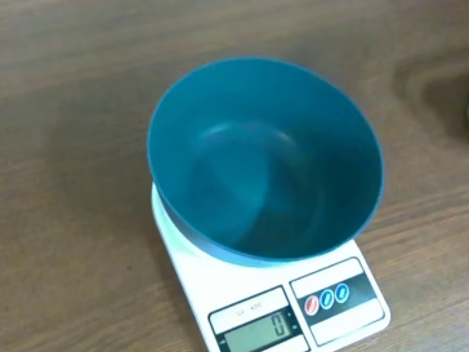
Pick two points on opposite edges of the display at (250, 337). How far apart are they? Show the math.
Physical span ≈ 4.9 cm
Edges: (230, 347), (285, 322)
Span in pixels = √((285 - 230)² + (347 - 322)²) = 60 px
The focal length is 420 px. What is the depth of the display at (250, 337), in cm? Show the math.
Depth = focal length × physical span / span in pixels = 420 × 4.9 / 60 = 34.3 cm
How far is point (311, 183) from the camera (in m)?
0.359
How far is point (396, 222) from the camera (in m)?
0.400
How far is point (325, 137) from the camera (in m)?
0.344
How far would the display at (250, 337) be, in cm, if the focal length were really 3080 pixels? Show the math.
Depth = focal length × physical span / span in pixels = 3080 × 4.9 / 60 = 251.5 cm
